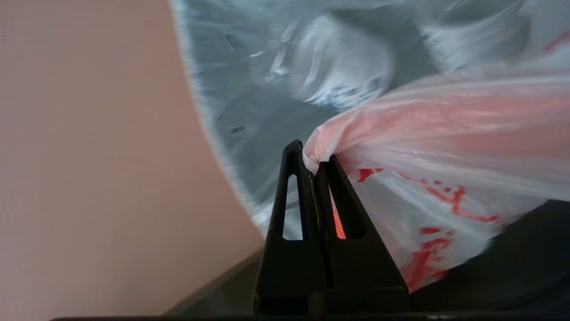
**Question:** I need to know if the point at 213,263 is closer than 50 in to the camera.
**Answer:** yes

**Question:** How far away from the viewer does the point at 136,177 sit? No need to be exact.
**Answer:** I'd say 24 in.

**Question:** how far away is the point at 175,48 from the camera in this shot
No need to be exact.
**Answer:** Roughly 26 in from the viewpoint.

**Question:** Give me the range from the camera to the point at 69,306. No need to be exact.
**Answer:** Close to 22 in.

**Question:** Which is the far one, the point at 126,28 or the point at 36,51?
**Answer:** The point at 126,28 is the farther one.

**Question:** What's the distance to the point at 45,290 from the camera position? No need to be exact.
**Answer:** Looks like 21 in.

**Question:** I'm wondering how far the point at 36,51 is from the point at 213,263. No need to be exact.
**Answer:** roughly 23 in

